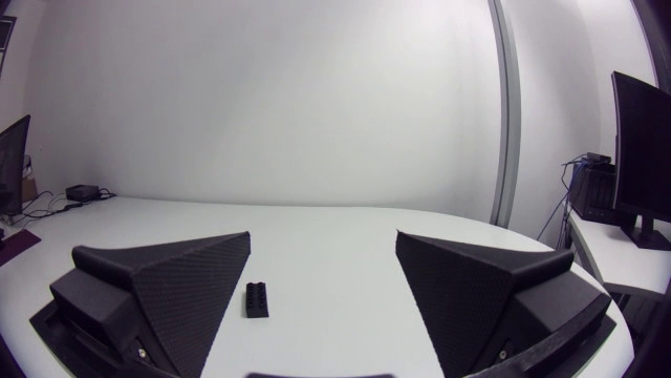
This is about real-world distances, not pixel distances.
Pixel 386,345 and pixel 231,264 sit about 10 inches from each other.
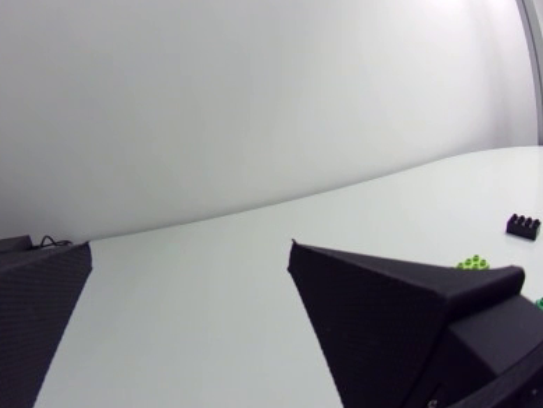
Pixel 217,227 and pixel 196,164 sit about 6 inches from each other.
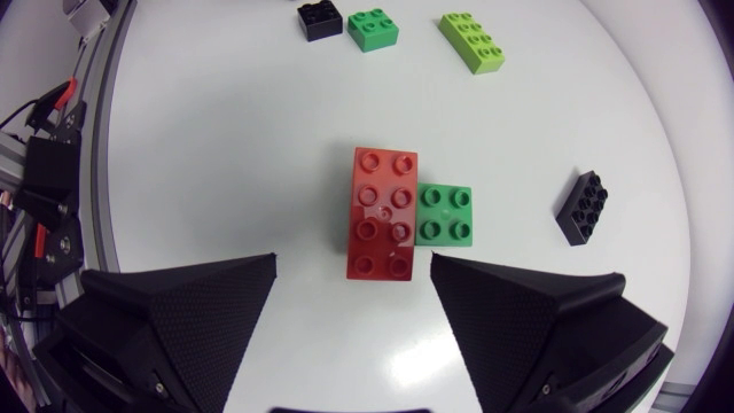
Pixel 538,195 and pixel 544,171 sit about 1 inch from each other.
